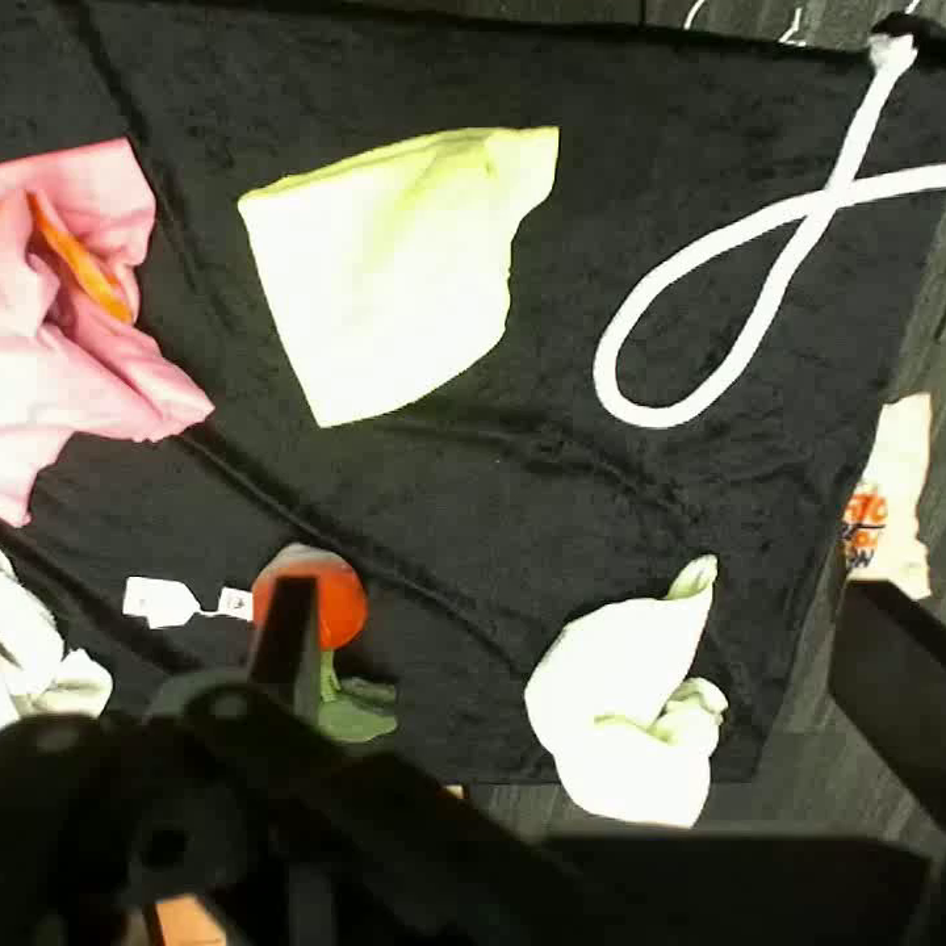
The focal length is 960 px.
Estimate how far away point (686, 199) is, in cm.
62.1
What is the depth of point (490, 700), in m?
0.804
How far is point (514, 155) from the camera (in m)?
0.568
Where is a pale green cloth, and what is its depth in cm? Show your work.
Pixel: (632, 695)
Endpoints: (524, 702), (718, 689)
Size in the image = √((718 - 524)² + (702 - 689)²) = 194 px
Physical size ≈ 16.2 cm
Distance from the camera = focal length · physical size / size in the image = 960 · 16.2 / 194 = 80.2 cm
